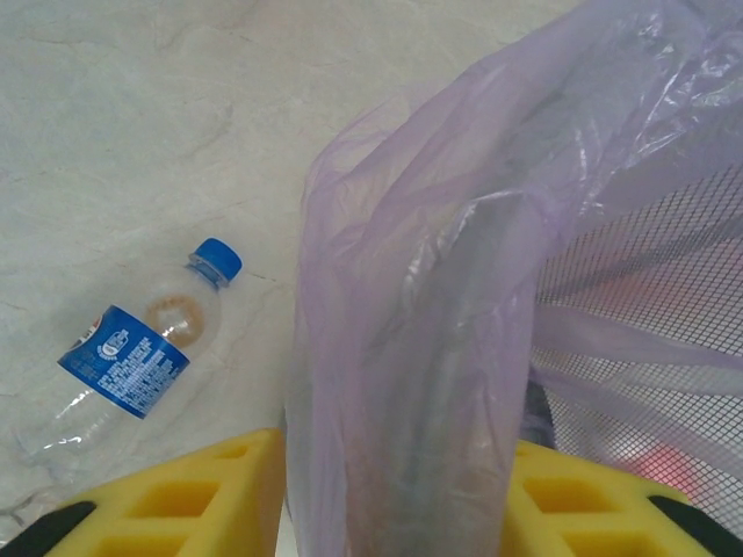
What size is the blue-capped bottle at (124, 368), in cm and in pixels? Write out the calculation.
Actual span ≈ 17.3 cm
Endpoints: (29, 463), (238, 257)
Span in the image = √((238 - 29)² + (463 - 257)²) = 293 px
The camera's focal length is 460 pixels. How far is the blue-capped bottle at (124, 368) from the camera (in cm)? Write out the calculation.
Distance = focal length · actual span / span in the image = 460 · 17.3 / 293 = 27.2 cm
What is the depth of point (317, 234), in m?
0.35
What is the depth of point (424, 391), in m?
0.05
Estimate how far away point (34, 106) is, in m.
0.31
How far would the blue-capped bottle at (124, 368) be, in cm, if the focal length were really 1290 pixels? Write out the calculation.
Distance = focal length · actual span / span in the image = 1290 · 17.3 / 293 = 76.2 cm
